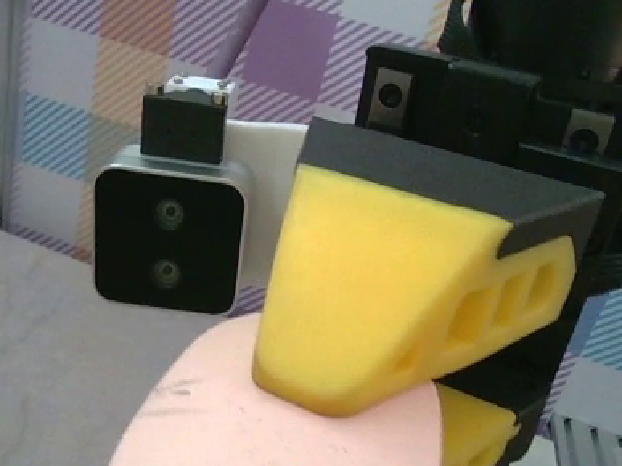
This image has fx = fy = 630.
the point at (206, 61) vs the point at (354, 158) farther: point at (206, 61)
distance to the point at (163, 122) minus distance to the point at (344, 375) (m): 0.09
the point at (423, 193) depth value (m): 0.09
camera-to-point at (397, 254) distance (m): 0.09
